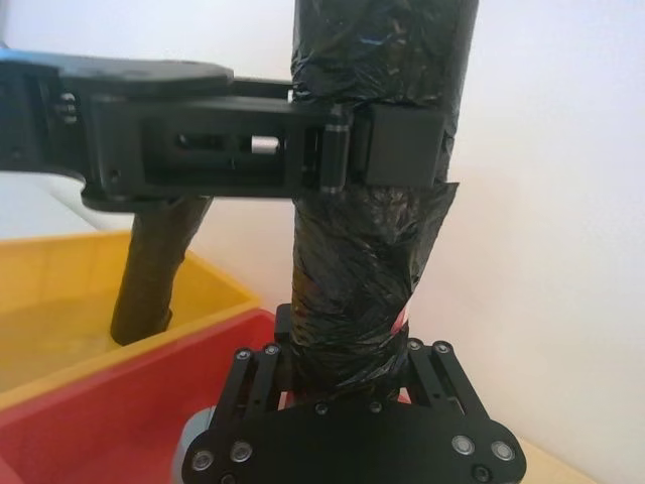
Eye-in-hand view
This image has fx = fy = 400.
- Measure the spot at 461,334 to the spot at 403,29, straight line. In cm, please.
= 29.8
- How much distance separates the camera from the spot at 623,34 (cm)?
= 25.5
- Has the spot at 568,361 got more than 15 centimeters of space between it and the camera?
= Yep
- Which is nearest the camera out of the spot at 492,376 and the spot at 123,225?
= spot at 492,376
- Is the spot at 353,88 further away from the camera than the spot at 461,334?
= Nope
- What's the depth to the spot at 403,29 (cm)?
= 8.7
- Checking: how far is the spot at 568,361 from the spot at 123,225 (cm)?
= 54.3
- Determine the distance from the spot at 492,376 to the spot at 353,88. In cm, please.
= 30.8
